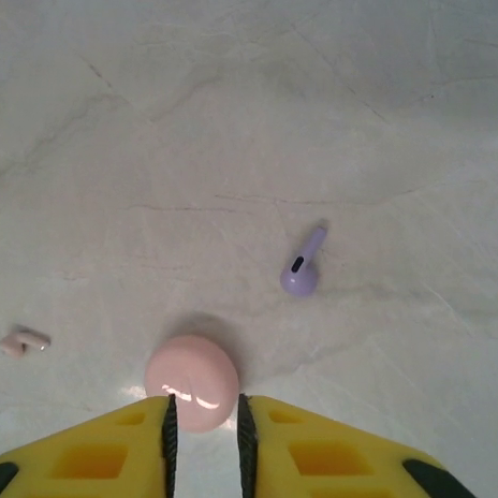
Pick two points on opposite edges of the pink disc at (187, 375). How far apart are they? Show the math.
Actual size ≈ 4.7 cm
Edges: (159, 347), (228, 416)
Apparent size = √((228 - 159)² + (416 - 347)²) = 98 px
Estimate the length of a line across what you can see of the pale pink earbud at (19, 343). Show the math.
Actual size ≈ 2.5 cm
Edges: (2, 348), (43, 337)
Apparent size = √((43 - 2)² + (348 - 337)²) = 42 px
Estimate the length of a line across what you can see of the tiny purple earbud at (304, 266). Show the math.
Actual size ≈ 3.3 cm
Edges: (291, 294), (324, 228)
Apparent size = √((324 - 291)² + (294 - 228)²) = 74 px
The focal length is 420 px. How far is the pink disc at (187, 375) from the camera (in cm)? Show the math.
Distance = focal length × actual size / apparent size = 420 × 4.7 / 98 = 20.1 cm
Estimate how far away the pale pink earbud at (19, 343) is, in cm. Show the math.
Distance = focal length × actual size / apparent size = 420 × 2.5 / 42 = 25.0 cm
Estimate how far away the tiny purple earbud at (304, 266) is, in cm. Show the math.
Distance = focal length × actual size / apparent size = 420 × 3.3 / 74 = 18.7 cm
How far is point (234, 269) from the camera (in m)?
0.210
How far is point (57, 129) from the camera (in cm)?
23.5
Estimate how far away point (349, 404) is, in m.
0.199
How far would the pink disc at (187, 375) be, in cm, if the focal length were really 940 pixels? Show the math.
Distance = focal length × actual size / apparent size = 940 × 4.7 / 98 = 45.1 cm
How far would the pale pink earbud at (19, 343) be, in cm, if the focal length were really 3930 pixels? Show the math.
Distance = focal length × actual size / apparent size = 3930 × 2.5 / 42 = 233.9 cm
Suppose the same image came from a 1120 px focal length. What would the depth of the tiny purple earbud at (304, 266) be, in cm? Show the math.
Distance = focal length × actual size / apparent size = 1120 × 3.3 / 74 = 49.9 cm
